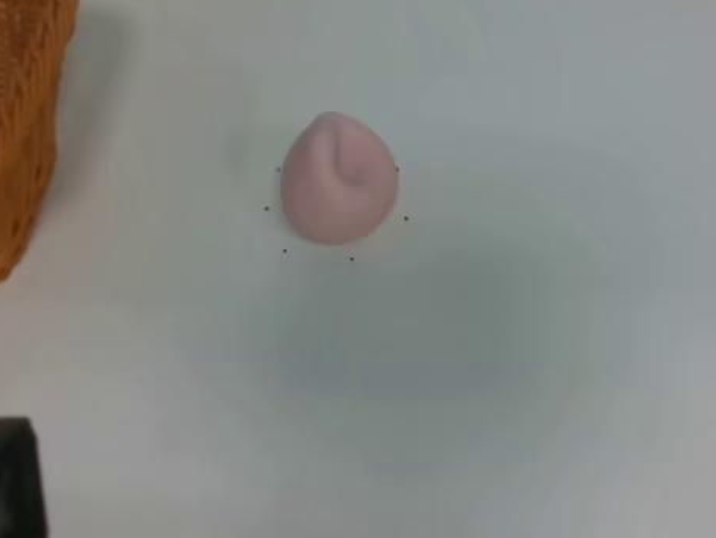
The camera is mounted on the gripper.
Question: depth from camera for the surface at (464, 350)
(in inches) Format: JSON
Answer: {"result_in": 17.8}

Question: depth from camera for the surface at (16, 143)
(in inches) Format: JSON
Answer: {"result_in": 18.0}

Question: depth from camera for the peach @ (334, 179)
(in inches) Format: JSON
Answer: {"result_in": 18.9}

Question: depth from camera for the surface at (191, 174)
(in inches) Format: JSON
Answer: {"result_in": 21.0}

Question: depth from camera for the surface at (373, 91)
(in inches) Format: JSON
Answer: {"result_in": 22.7}

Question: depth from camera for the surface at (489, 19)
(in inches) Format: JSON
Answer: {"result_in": 24.5}

